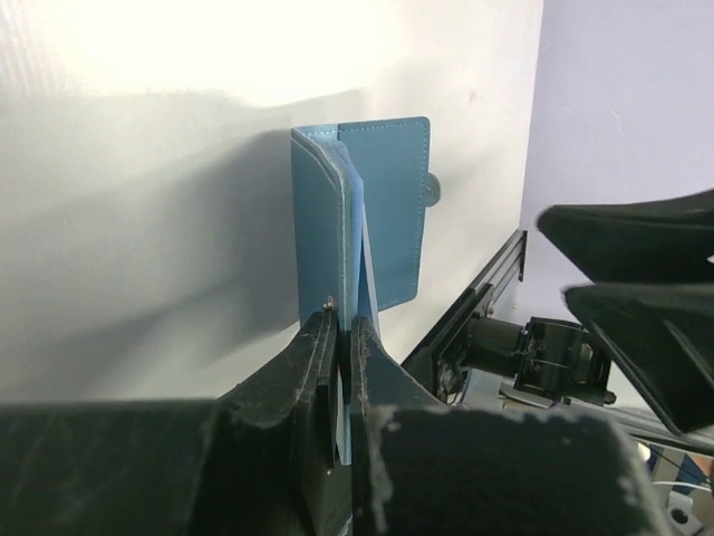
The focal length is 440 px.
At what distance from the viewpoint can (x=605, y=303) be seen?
16.9 centimetres

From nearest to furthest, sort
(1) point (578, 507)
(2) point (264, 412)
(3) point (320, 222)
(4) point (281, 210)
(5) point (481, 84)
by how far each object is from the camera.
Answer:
1. (1) point (578, 507)
2. (2) point (264, 412)
3. (3) point (320, 222)
4. (4) point (281, 210)
5. (5) point (481, 84)

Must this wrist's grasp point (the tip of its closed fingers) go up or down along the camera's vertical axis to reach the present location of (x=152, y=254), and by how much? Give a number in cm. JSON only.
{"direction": "up", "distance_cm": 2.2}

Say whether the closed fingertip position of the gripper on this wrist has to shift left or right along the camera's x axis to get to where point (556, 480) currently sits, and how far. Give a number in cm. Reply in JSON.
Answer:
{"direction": "right", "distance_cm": 1.8}

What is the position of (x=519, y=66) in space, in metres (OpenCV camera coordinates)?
(0.191, -0.250, 0.526)

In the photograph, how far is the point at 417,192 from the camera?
0.22 m

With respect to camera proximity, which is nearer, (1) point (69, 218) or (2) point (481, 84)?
(1) point (69, 218)

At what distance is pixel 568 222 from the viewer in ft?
0.71

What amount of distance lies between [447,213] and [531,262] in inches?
16.66

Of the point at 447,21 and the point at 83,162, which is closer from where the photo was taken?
the point at 83,162

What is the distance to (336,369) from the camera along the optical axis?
11.1 cm

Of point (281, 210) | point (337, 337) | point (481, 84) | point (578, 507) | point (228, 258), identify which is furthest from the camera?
point (481, 84)

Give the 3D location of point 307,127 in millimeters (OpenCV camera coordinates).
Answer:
(-23, -60, 181)

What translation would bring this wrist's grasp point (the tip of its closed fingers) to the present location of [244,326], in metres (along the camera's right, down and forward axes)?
(-0.048, 0.008, 0.047)

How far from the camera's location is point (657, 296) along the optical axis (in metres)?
0.17

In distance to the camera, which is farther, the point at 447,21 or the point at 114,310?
the point at 447,21

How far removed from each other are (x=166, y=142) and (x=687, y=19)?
2.190 ft

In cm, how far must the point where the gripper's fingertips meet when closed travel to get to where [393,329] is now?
19.3

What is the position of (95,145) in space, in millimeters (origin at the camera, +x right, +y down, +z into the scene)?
(-78, -37, 127)

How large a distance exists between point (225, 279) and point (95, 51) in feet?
0.29

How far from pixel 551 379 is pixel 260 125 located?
383 millimetres

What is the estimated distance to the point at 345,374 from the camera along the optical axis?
0.383 feet

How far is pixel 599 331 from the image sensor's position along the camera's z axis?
0.18m

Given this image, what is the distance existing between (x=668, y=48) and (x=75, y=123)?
689 mm

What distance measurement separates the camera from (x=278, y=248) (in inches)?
8.13

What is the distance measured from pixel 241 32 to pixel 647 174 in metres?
0.64

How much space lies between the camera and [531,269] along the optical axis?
2.505ft
